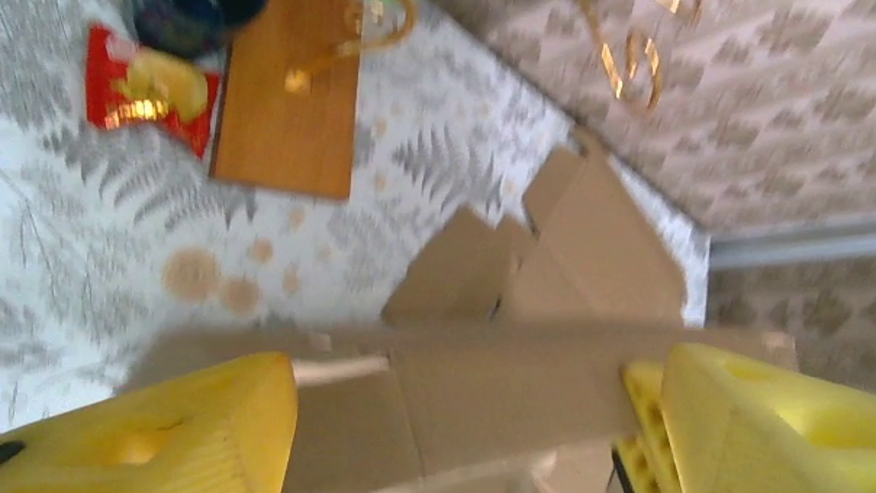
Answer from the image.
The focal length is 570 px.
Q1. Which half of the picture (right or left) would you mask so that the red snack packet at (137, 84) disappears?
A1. left

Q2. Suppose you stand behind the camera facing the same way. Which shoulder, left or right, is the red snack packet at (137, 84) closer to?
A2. left

